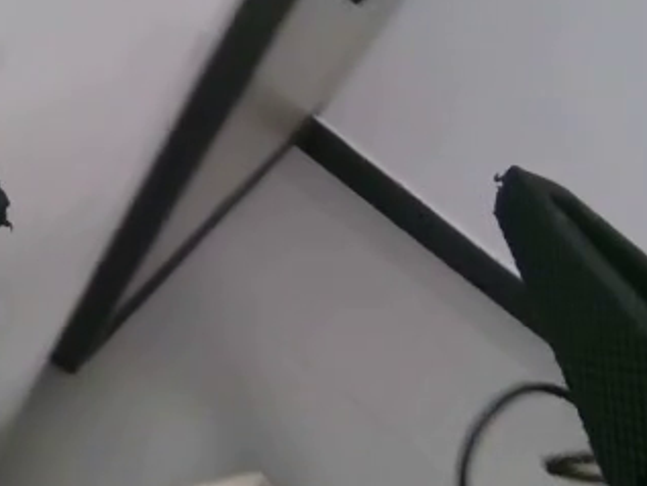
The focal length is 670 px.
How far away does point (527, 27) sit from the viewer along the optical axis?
1.078m

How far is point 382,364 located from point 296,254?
9.33 inches

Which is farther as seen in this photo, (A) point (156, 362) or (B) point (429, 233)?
(B) point (429, 233)

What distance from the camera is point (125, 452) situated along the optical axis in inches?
32.37

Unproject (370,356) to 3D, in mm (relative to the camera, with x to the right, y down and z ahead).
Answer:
(74, 191, 1158)

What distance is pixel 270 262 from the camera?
3.768ft

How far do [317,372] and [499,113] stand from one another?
1.724ft

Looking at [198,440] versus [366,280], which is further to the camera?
[366,280]

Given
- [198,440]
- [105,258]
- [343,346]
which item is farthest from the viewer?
[343,346]

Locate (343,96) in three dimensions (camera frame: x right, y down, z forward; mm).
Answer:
(34, -269, 1230)

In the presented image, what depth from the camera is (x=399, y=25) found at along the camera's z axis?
3.722 ft

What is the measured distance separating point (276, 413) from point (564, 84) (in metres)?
0.678

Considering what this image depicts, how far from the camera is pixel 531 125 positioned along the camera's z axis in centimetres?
115.4

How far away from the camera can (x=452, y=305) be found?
4.442 ft

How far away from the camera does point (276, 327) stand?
1078 millimetres

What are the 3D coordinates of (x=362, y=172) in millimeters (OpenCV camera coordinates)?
(70, -137, 1312)

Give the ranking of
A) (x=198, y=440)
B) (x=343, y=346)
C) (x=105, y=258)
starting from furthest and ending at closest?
(x=343, y=346)
(x=198, y=440)
(x=105, y=258)

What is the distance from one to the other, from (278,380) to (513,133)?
1.868 feet

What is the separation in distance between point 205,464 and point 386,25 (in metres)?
0.759

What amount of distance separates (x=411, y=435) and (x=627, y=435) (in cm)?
105.4

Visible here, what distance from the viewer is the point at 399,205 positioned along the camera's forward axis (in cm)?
132.2

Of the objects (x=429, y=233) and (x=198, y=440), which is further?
(x=429, y=233)

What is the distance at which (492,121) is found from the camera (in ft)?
3.847
